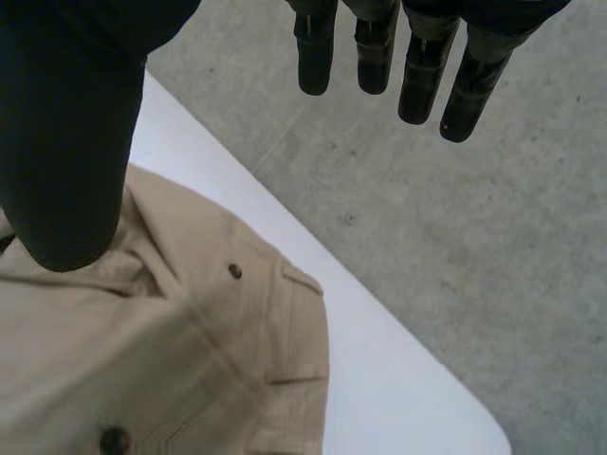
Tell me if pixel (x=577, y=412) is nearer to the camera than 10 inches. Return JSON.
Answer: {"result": false}
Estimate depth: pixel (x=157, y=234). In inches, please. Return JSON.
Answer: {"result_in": 12.4}
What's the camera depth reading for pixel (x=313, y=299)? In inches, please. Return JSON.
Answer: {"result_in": 16.0}
